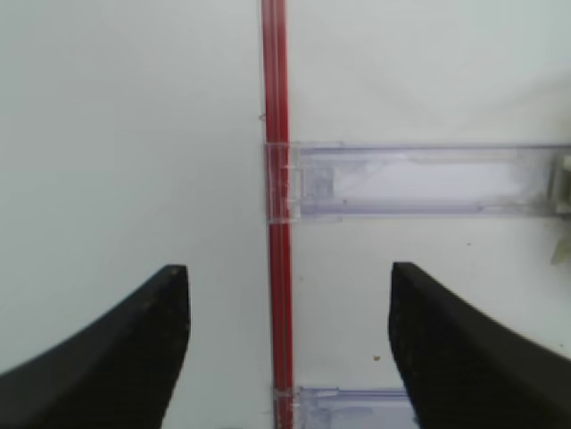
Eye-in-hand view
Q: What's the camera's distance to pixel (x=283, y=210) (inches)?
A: 8.5
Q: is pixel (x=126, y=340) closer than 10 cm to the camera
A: yep
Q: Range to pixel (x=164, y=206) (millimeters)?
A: 217
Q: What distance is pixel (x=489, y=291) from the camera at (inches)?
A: 8.9
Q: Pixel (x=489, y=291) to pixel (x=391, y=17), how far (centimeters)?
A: 14.4
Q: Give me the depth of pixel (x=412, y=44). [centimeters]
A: 19.1
